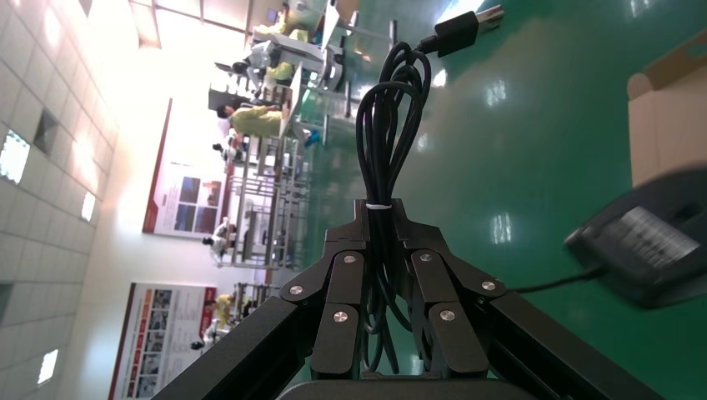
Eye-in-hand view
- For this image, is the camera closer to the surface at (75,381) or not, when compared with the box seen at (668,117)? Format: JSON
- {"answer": false}
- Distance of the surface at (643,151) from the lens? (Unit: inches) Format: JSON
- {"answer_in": 21.8}
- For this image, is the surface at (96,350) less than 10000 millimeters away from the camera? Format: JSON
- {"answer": true}
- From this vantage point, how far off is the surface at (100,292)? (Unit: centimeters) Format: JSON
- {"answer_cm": 642.7}
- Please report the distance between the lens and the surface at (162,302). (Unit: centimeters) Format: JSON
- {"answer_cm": 451.4}
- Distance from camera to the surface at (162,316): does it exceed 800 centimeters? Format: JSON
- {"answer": false}
